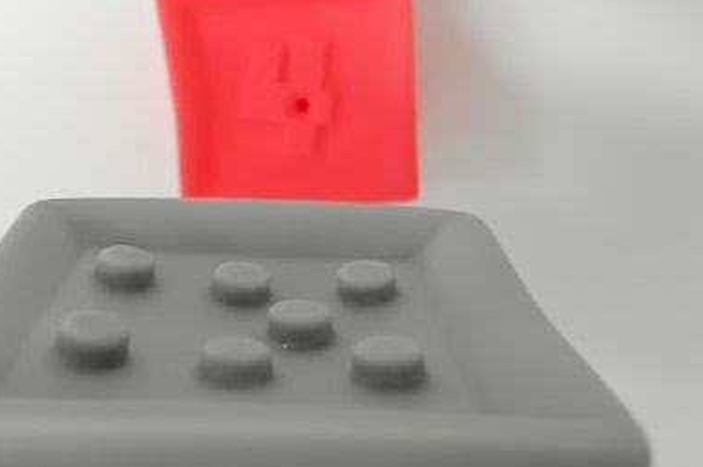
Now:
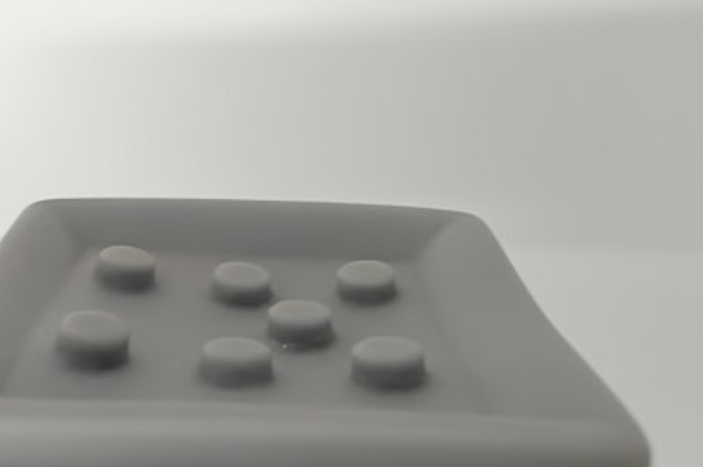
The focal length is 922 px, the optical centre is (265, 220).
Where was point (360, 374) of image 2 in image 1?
on the gripper
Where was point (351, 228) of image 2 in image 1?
moved
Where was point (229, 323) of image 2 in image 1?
moved
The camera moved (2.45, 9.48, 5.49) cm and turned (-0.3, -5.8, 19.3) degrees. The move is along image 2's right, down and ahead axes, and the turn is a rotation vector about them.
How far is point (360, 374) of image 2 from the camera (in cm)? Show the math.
In image 1: it moves with the camera, so can't triangulate
Depth ≈ 7.4 cm
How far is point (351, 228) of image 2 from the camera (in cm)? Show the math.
In image 1: it moved, so can't triangulate
Depth ≈ 10.2 cm
